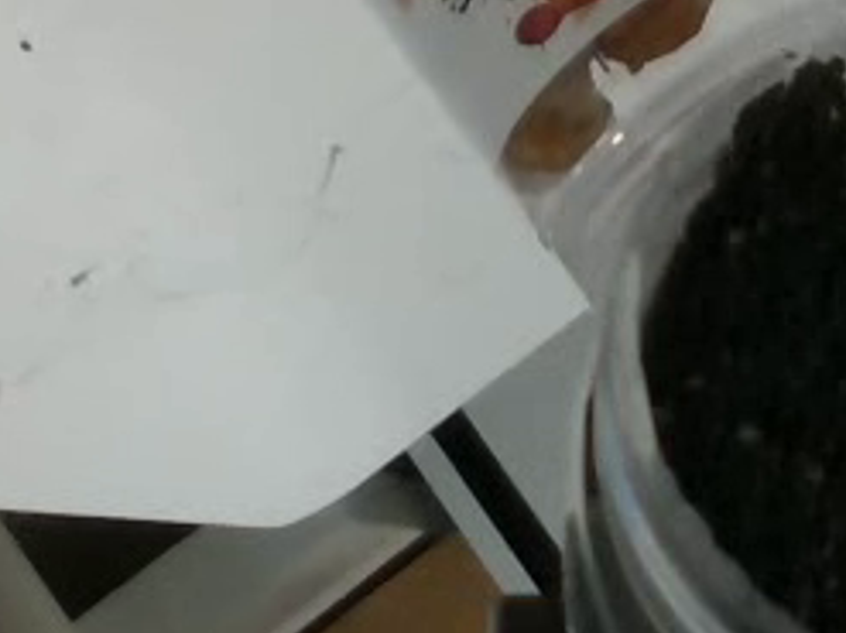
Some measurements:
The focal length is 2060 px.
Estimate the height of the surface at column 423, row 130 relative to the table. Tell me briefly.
The surface at column 423, row 130 is 0.0 cm above the table.

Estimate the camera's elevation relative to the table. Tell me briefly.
The camera is 20.3 cm above the table.

